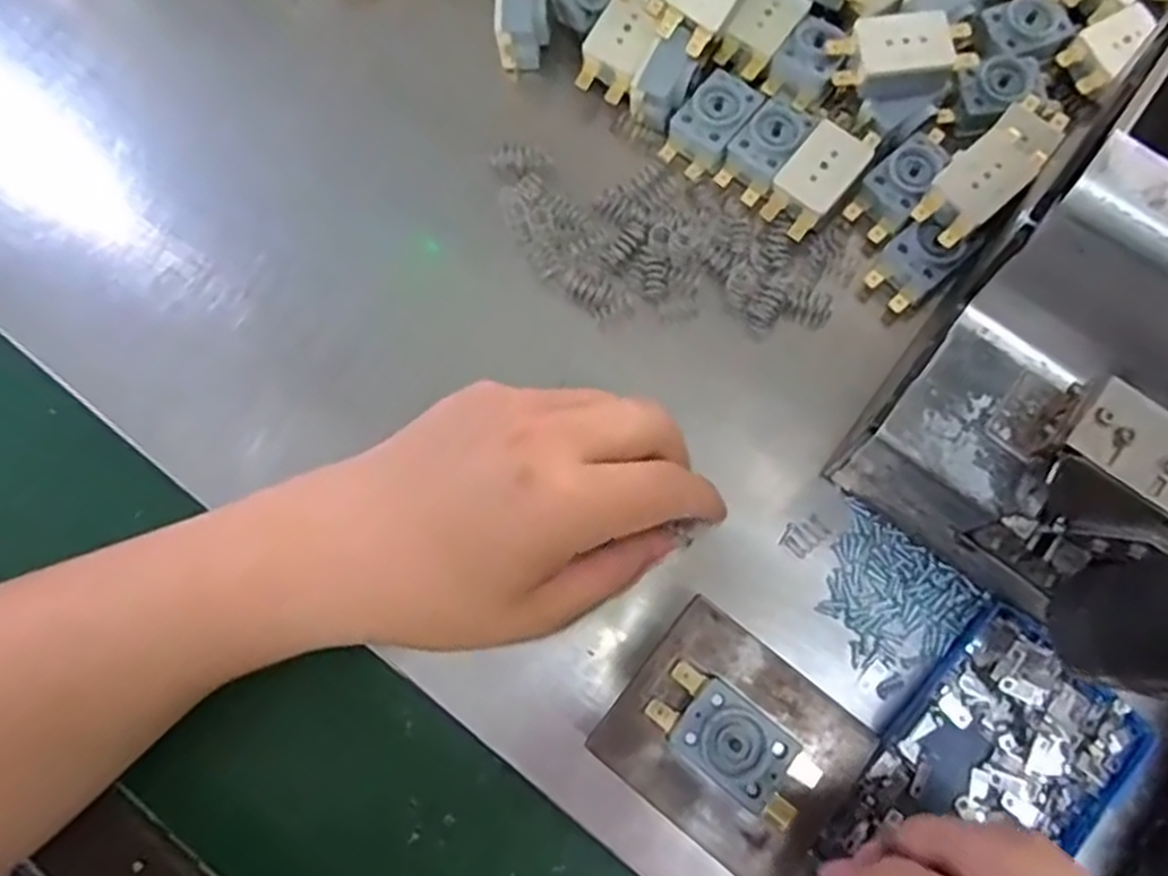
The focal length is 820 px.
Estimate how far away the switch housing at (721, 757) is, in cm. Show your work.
Opposite edges: (647, 701), (796, 813)
Real size ≈ 6.2 cm
Apparent size = √((796 - 647)² + (813 - 701)²) = 186 px
Distance from the camera = focal length × real size / apparent size = 820 × 6.2 / 186 = 27.3 cm
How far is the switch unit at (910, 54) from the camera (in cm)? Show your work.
Opposite edges: (831, 74), (977, 59)
Real size ≈ 6.1 cm
Apparent size = √((977 - 831)² + (74 - 59)²) = 147 px
Distance from the camera = focal length × real size / apparent size = 820 × 6.1 / 147 = 34.0 cm
